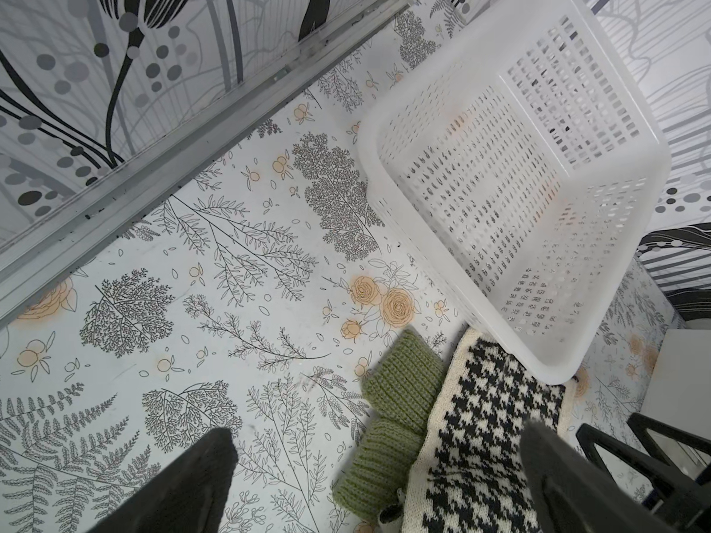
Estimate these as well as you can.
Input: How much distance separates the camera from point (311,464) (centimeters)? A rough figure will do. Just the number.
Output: 27
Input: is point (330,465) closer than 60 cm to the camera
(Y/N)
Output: Y
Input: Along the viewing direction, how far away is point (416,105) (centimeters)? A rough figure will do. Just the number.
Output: 26
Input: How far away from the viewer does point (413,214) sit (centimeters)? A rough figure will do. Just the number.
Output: 22
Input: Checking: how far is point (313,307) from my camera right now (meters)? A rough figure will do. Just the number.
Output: 0.29
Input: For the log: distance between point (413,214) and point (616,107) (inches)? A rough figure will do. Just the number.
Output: 14
